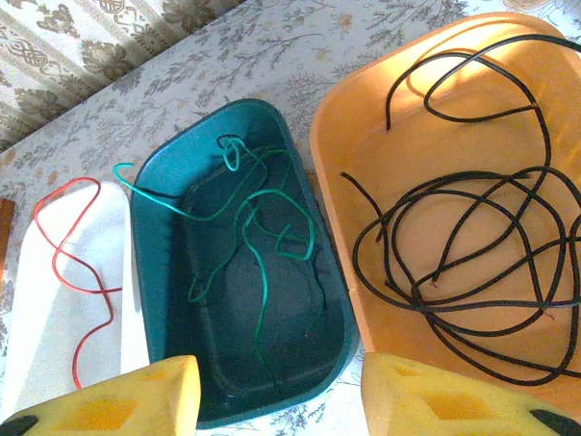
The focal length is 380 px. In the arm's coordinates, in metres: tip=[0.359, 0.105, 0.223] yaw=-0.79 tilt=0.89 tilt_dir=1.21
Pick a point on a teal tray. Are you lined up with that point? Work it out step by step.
Teal tray: at (187, 172)
Where the gripper would land if lowered straight down: (411, 367)
Error right in the picture ~ -0.185 m
Error up in the picture ~ 0.187 m
Picture right, in the arm's axes = (cos(yaw), sin(yaw)) = (cos(-0.79), sin(-0.79)) = (0.704, -0.710)
Picture up, in the arm's axes = (-sin(yaw), cos(yaw)) = (0.710, 0.704)
Move = error right * picture right + error up * picture up = -0.185 * (0.704, -0.710) + 0.187 * (0.710, 0.704) = (0.003, 0.263) m
New position = tip + move = (0.359, 0.105) + (0.003, 0.263) = (0.362, 0.368) m
Distance to move = sqrt(0.003**2 + 0.263**2) = 0.263 m
Lined up (within 0.02 m)? 0.263 >= 0.02, so no
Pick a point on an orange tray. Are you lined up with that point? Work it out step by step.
Orange tray: at (425, 146)
Where the gripper would land if lowered straight down: (411, 367)
Error right in the picture ~ 0.034 m
Error up in the picture ~ 0.165 m
Picture right, in the arm's axes = (cos(yaw), sin(yaw)) = (cos(-0.79), sin(-0.79)) = (0.704, -0.710)
Picture up, in the arm's axes = (-sin(yaw), cos(yaw)) = (0.710, 0.704)
Move = error right * picture right + error up * picture up = 0.034 * (0.704, -0.710) + 0.165 * (0.710, 0.704) = (0.141, 0.092) m
New position = tip + move = (0.359, 0.105) + (0.141, 0.092) = (0.500, 0.197) m
Distance to move = sqrt(0.141**2 + 0.092**2) = 0.168 m
Lined up (within 0.02 m)? 0.168 >= 0.02, so no
